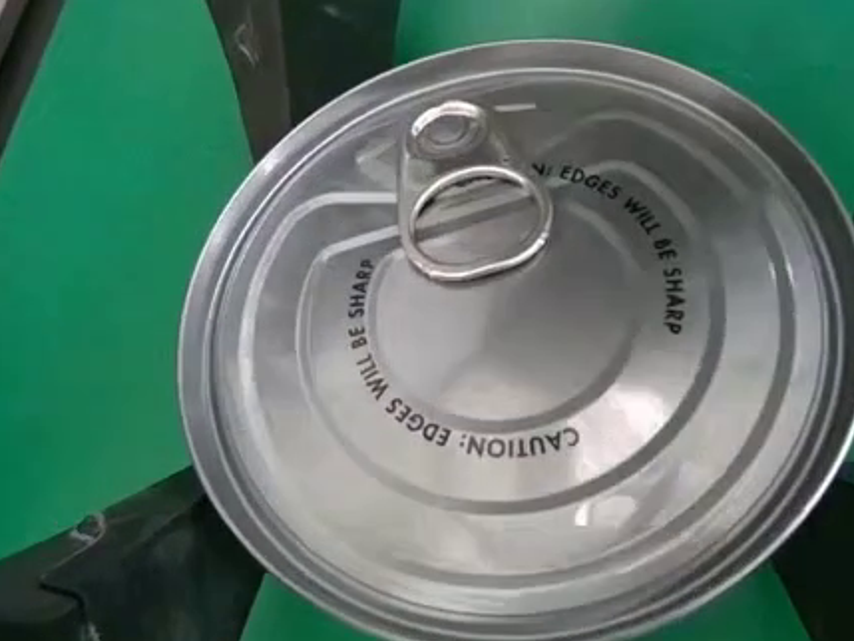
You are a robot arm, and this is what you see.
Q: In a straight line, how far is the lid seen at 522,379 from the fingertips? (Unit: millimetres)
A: about 34 mm
